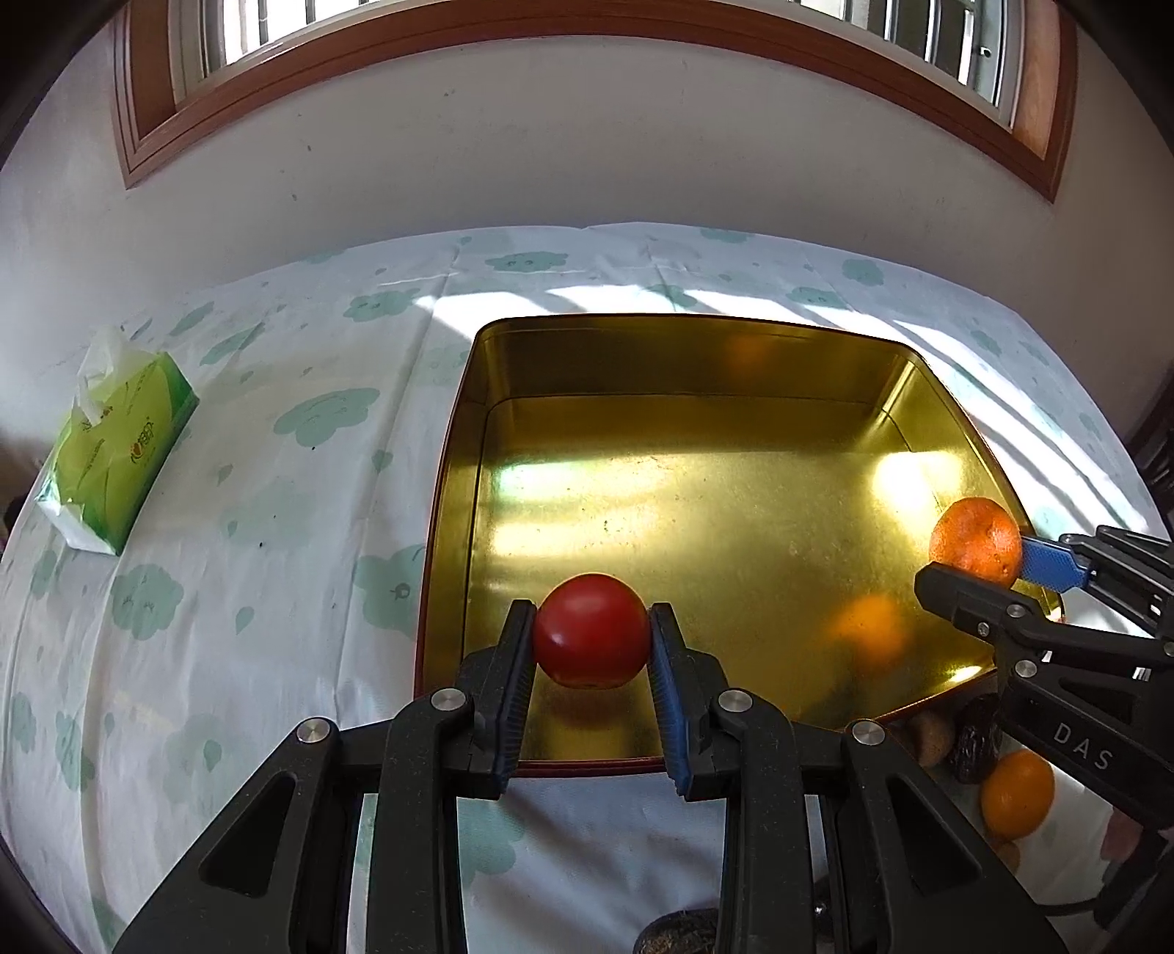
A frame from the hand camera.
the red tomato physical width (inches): 1.1
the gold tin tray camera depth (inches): 7.9
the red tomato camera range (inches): 3.9
